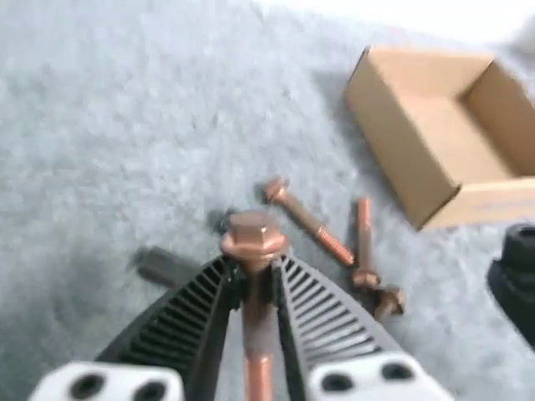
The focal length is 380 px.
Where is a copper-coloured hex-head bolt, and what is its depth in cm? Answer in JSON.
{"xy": [393, 296], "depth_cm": 22.6}
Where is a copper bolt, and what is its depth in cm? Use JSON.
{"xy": [276, 190], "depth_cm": 25.8}
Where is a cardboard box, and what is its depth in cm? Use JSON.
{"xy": [446, 121], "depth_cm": 36.8}
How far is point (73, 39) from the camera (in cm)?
31.0
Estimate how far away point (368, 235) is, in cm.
26.0
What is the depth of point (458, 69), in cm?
35.3
